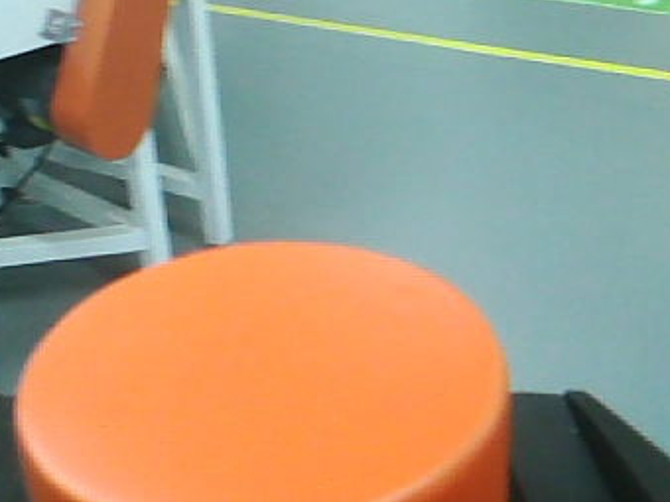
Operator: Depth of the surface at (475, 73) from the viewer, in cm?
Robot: 284
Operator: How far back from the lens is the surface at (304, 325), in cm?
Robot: 9
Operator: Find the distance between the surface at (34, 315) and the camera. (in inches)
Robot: 73
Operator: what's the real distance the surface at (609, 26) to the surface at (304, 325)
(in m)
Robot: 3.25
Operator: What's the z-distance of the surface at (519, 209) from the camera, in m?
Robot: 2.18
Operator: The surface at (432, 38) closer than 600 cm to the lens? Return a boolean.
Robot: True
